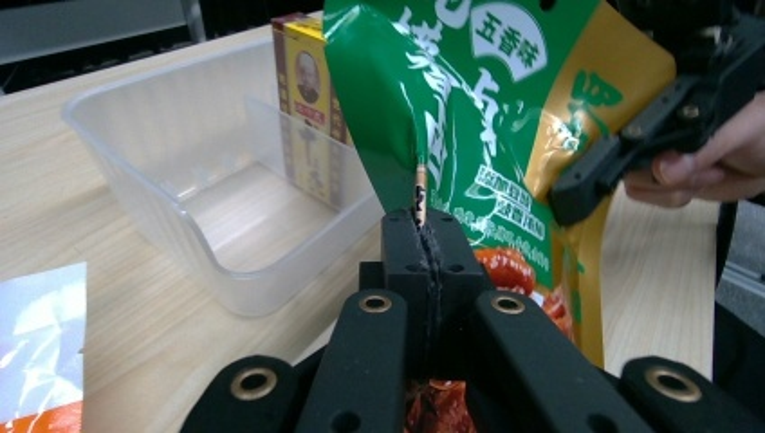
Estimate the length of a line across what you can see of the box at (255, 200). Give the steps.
Real size ~ 16.2 cm
Endpoints: (156, 71), (314, 277)
Size in the image = sqrt((314 - 156)**2 + (277 - 71)**2) = 260 px
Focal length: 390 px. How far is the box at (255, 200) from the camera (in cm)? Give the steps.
Distance from the camera = focal length * real size / size in the image = 390 * 16.2 / 260 = 24.3 cm
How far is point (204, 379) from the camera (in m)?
0.20
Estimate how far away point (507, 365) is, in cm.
5.8
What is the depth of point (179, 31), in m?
1.60
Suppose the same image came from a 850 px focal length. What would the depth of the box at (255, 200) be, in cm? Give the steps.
Distance from the camera = focal length * real size / size in the image = 850 * 16.2 / 260 = 53.0 cm
